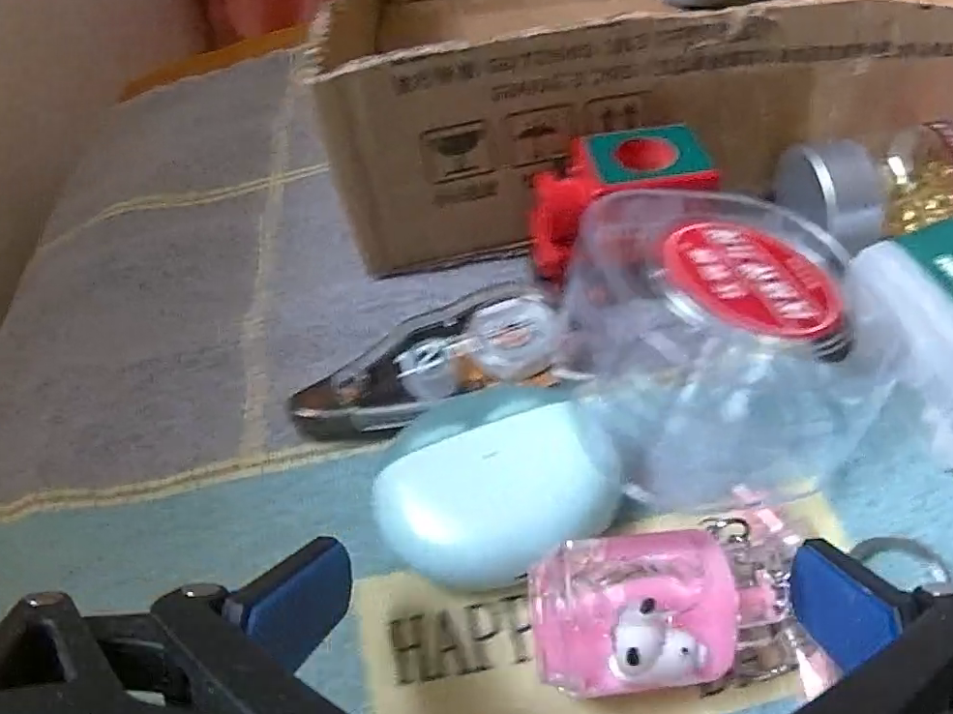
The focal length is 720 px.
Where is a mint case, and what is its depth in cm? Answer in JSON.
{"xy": [493, 491], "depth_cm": 15.3}
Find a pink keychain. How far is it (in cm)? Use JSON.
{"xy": [639, 627], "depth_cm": 12.8}
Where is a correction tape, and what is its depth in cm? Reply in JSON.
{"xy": [435, 356], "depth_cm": 19.5}
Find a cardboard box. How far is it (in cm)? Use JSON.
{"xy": [806, 84], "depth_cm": 20.4}
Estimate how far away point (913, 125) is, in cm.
22.3
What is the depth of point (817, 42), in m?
0.19
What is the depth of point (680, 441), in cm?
14.8
